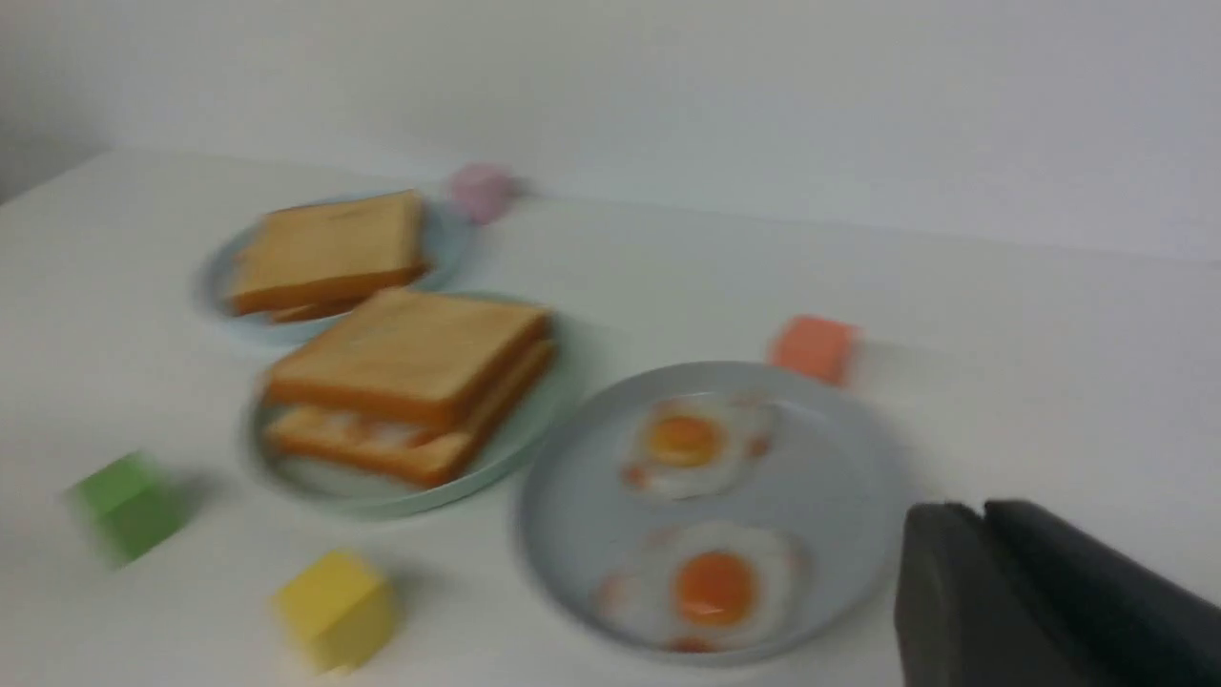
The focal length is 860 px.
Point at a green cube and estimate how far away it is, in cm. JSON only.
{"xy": [129, 504], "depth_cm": 43.2}
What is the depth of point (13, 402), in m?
0.56
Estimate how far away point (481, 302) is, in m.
0.53
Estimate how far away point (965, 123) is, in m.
0.56
